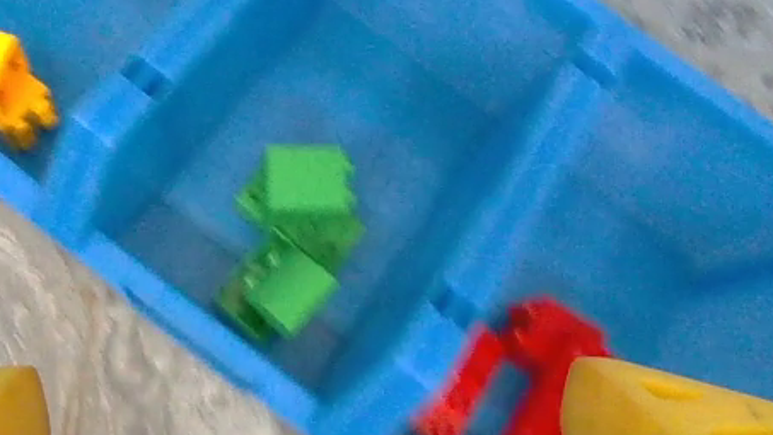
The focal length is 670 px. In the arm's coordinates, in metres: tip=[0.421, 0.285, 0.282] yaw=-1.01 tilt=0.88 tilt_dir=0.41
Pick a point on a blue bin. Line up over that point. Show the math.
Blue bin: pixel (118, 101)
Where the gripper would land: (215, 434)
Error right in the image ~ -0.048 m
Error up in the image ~ 0.119 m
Image right, in the arm's axes = (cos(yaw), sin(yaw)) = (cos(-1.01), sin(-1.01)) = (0.532, -0.847)
Image up, in the arm's axes = (-sin(yaw), cos(yaw)) = (0.847, 0.532)
Move = error right * image right + error up * image up = -0.048 * (0.532, -0.847) + 0.119 * (0.847, 0.532) = (0.075, 0.104) m
Goal = tip + move = (0.421, 0.285) + (0.075, 0.104) = (0.496, 0.389) m
Length of the move = sqrt(0.075**2 + 0.104**2) = 0.128 m
Already lined up (within 0.02 m)? 0.128 >= 0.02, so no
